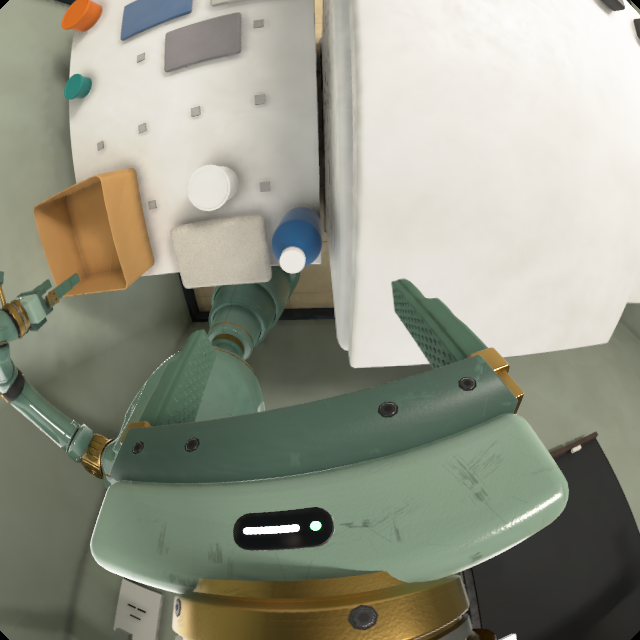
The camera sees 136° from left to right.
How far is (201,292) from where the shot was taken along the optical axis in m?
1.686

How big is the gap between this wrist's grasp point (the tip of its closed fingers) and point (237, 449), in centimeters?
10.1

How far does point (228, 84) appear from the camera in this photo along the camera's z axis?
1.404ft

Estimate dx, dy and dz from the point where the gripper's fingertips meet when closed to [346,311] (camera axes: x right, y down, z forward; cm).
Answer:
(6.3, -1.6, 35.8)

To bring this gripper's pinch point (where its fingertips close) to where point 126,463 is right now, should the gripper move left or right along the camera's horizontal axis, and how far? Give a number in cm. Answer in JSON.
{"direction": "left", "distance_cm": 4.3}

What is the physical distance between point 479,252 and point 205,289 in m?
1.656

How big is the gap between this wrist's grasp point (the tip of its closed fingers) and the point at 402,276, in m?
0.292

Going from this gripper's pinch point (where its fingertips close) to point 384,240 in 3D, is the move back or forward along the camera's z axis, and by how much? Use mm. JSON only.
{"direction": "forward", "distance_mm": 216}

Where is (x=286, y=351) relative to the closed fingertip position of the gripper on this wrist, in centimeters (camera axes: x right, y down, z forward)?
(-16.8, 17.0, 128.4)

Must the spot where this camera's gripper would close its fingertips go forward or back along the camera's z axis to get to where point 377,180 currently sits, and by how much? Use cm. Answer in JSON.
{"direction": "forward", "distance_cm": 16.8}

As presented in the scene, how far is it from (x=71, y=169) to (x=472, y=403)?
120.0cm

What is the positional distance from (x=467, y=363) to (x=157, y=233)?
0.792 m

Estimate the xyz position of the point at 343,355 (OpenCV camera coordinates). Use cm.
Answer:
(12.3, 18.6, 139.9)

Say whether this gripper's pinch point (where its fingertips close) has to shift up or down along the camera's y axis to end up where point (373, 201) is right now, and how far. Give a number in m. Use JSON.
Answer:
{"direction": "up", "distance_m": 0.161}

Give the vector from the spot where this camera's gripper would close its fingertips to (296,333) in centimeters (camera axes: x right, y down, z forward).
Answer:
(-12.5, 7.9, 141.9)

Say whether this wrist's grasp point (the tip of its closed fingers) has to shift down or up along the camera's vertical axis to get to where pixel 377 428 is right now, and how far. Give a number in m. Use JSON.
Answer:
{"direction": "down", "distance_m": 0.023}

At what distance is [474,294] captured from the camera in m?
0.415

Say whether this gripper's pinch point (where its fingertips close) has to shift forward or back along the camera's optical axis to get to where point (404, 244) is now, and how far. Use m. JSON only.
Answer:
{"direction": "forward", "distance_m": 0.218}

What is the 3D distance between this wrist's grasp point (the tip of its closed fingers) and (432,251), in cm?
30.7

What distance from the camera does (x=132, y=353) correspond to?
3.410 ft
